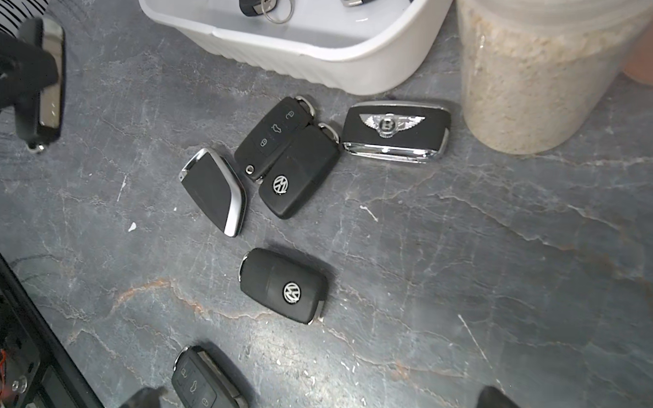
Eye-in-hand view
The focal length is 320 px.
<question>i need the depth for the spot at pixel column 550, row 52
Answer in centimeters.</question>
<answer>10.3</answer>
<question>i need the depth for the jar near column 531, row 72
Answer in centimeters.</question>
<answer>11.5</answer>
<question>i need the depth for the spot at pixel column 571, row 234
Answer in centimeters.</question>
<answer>17.1</answer>
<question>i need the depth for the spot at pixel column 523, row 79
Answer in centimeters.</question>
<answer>12.0</answer>
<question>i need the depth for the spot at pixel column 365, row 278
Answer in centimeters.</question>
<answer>20.9</answer>
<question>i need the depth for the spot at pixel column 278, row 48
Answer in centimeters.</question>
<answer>19.0</answer>
